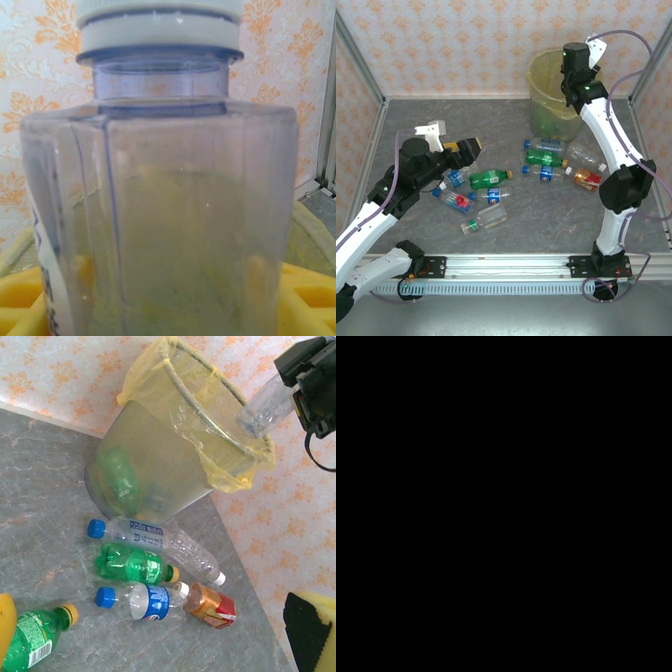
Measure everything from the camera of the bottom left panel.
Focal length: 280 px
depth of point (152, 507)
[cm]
The depth is 51.3 cm.

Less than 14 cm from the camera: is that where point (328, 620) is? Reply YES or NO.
YES

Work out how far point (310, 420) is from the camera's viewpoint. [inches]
Point (310, 420) sits about 14.7 in away.

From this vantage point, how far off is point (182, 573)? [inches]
About 23.5 in from the camera.

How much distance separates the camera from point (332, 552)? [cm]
Point (332, 552) sits about 70.6 cm away.

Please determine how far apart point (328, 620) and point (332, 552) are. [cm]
Best guess: 73.2 cm.

